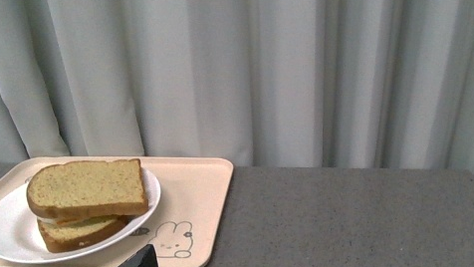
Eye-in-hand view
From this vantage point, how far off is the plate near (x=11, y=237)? ~528 millimetres
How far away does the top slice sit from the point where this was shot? ~498 millimetres
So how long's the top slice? ~141 millimetres
